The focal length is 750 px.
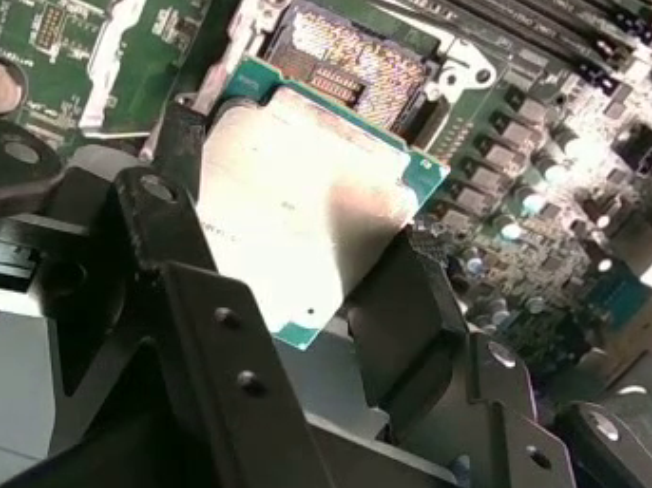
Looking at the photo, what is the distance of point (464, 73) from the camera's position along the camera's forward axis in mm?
277

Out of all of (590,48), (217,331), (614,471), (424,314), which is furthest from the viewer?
(590,48)

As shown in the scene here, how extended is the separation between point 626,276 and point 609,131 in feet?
0.221

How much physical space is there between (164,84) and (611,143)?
0.173 m

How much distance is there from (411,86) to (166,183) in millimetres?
178

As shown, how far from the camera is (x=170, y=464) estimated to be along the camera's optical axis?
0.075 m

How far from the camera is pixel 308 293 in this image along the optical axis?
0.154 m

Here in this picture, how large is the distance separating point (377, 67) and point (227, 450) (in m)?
0.222

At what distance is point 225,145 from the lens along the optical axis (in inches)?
5.40

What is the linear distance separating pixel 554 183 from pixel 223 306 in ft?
0.795

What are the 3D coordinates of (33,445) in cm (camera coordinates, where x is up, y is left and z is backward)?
(-5.4, 7.9, -19.4)

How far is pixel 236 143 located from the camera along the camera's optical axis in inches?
5.41

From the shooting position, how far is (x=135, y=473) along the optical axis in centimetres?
7.3

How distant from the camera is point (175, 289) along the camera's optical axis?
9.0 centimetres

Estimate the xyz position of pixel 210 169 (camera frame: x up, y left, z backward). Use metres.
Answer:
(0.014, 0.022, -0.138)

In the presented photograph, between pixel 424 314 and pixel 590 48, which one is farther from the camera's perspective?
pixel 590 48

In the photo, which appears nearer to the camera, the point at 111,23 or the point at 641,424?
the point at 111,23

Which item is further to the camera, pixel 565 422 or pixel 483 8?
pixel 483 8

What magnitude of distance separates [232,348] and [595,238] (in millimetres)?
272

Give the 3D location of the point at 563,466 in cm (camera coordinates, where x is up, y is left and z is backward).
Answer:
(-2.8, -3.0, -10.0)

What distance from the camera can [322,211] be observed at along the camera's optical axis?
0.478 feet

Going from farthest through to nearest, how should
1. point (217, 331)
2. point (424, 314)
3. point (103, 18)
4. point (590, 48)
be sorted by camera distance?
point (590, 48) → point (103, 18) → point (424, 314) → point (217, 331)

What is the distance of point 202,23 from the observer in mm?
262
